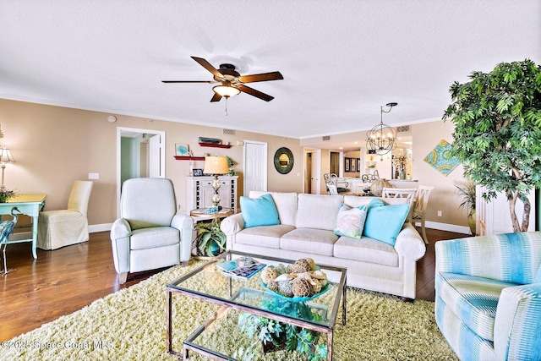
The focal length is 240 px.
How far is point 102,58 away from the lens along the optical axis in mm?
2529

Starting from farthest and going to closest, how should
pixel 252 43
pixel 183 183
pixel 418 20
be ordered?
pixel 183 183
pixel 252 43
pixel 418 20

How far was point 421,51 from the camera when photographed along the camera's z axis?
231cm

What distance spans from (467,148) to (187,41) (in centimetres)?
247

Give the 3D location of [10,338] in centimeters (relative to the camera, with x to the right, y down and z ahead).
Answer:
(-176, 107, 160)

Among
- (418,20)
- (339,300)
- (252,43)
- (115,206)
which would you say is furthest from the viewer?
(115,206)

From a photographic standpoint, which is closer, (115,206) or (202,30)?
(202,30)

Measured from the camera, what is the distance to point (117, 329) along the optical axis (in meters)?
1.68

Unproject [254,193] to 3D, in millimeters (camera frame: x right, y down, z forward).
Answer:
(-229, 185, 3461)

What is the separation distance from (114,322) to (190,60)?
2501 millimetres

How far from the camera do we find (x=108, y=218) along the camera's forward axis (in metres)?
4.68

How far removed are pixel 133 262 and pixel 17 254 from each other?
214cm

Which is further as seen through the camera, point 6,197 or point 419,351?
point 6,197

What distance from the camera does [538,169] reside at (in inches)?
59.4

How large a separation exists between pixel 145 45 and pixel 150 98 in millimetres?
1836

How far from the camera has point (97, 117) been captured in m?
4.52

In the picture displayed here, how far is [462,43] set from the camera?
2.16m

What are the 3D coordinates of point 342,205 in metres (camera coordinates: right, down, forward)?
(0.85, 0.30, 2.79)

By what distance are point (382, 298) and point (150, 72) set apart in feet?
11.5

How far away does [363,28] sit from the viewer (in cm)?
195

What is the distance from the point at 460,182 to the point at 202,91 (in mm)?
5136

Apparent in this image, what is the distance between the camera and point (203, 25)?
1948mm

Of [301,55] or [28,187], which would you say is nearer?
[301,55]
